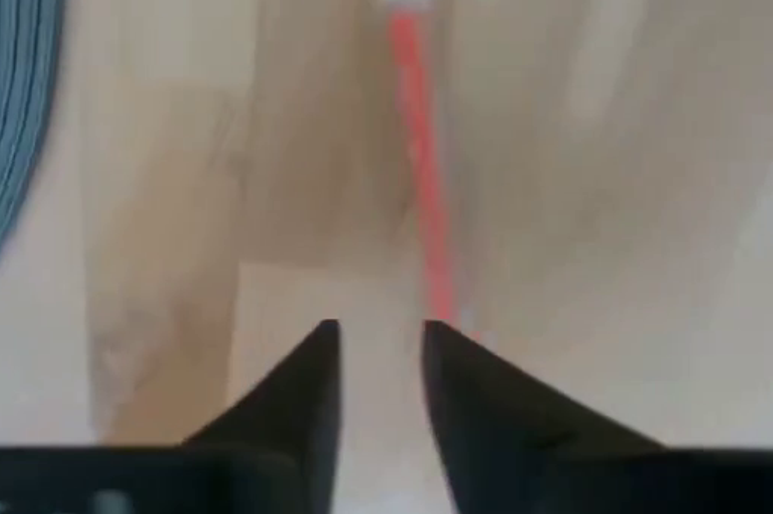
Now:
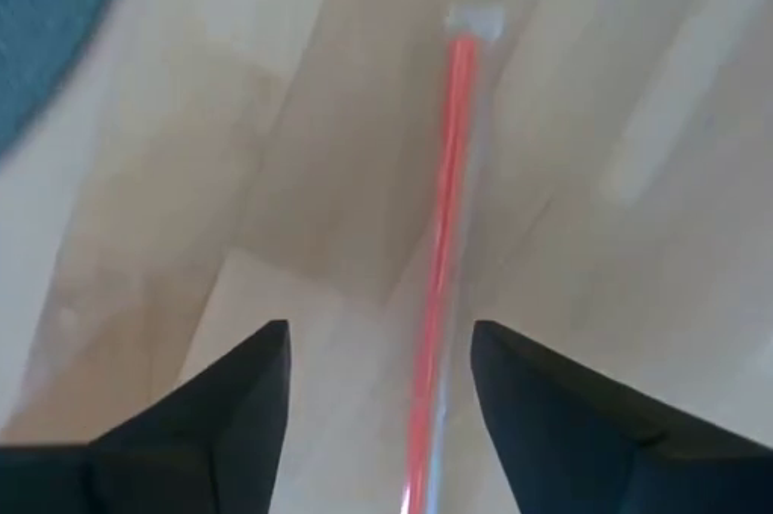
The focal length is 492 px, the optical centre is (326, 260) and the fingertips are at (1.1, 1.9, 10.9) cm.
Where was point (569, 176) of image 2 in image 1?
[534, 109]
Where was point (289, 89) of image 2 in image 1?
[251, 104]
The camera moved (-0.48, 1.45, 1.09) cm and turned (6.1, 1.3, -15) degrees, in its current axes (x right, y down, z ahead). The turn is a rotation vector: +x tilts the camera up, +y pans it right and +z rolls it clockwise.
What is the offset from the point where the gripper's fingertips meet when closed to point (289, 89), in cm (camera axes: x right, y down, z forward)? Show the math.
Match in image 1: (251, 104)
Lens distortion: small
Without the rotation = (251, 104) rotated by (-6.1, -1.3, 15) degrees = (277, 144)
Parallax in y = 144 - 89 = 55 px
Pixels from centre = 144 - 260 = -116 px
Depth = (focal length · move down - pixels from centre · move ahead) / parallax = (492 · 1.45 - (-116) · 1.09) / 55 = (713.4 - (-126.44)) / 55 = 839.84 / 55 = 15.3 cm
Right of the camera = (x - centre x) · depth / focal length = (289 - 326) · 15.3 / 492 = -1.2 cm
Down from the camera = (y - centre y) · depth / focal length = (89 - 260) · 15.3 / 492 = -5.3 cm
From the fingertips = (right, down, depth) - fingertips = (-1.2, -5.3, 15.3) - (1.1, 1.9, 10.9) = (-2.3, -7.2, 4.4) cm
Would the fingertips close on that exact spot? no
